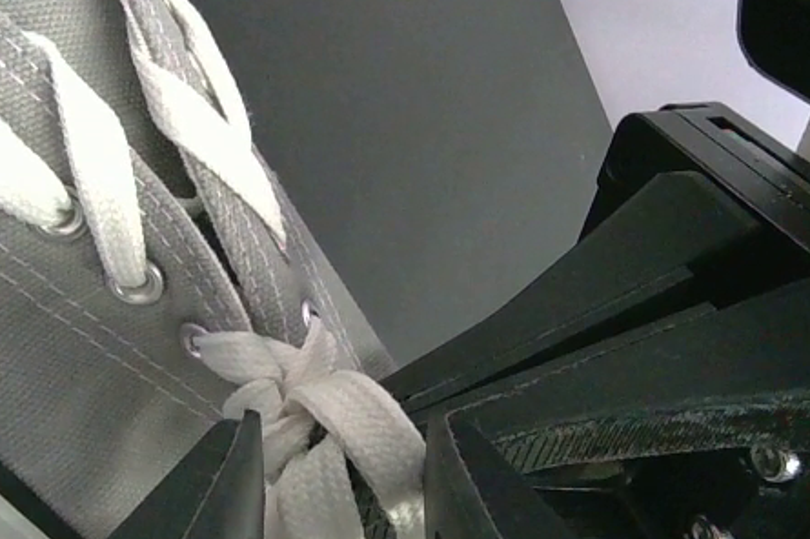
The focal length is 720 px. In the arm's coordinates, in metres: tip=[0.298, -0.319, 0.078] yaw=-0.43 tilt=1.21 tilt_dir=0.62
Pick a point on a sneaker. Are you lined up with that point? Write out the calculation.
Sneaker: at (35, 261)
Where the gripper would land if it went straight down: (342, 457)
Gap right in the image ≈ -0.029 m
Gap up in the image ≈ 0.028 m
Image right, in the arm's axes = (cos(yaw), sin(yaw)) = (cos(-0.43), sin(-0.43)) = (0.909, -0.417)
Image up, in the arm's axes = (-sin(yaw), cos(yaw)) = (0.417, 0.909)
Move = gap right × image right + gap up × image up = -0.029 × (0.909, -0.417) + 0.028 × (0.417, 0.909) = (-0.015, 0.038) m
New position = tip + move = (0.298, -0.319) + (-0.015, 0.038) = (0.283, -0.281) m
Length of the move = √((-0.015)² + 0.038²) = 0.041 m
Lined up (within 0.02 m)? 0.041 ≥ 0.02, so no
